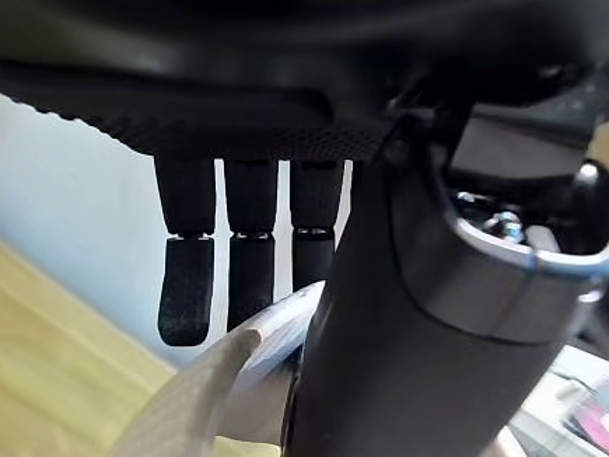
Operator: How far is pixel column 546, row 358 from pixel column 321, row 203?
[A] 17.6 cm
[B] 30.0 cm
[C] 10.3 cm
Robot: C
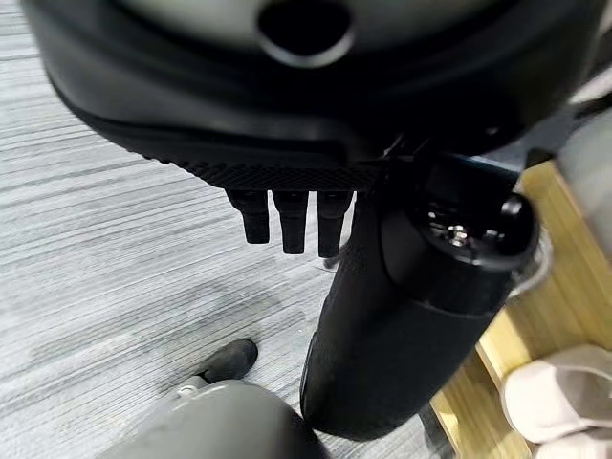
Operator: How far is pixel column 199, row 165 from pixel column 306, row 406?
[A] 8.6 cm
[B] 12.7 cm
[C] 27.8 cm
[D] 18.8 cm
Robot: A
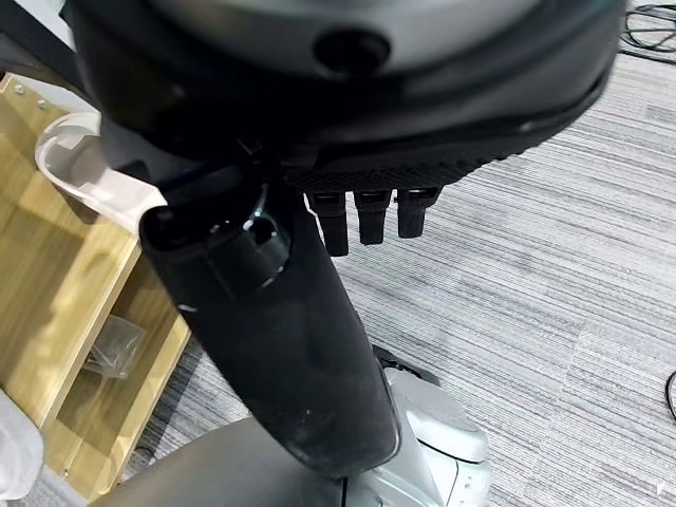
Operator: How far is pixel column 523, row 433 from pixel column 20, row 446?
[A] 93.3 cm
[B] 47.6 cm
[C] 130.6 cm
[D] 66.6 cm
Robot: D
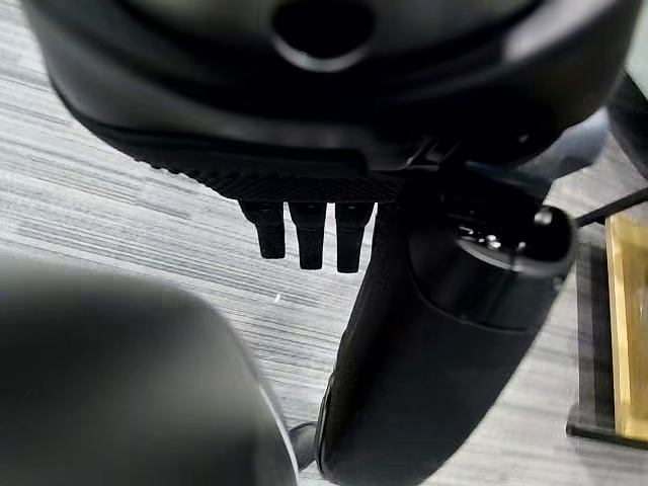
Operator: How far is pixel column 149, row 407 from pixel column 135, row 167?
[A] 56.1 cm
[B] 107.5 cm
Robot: A
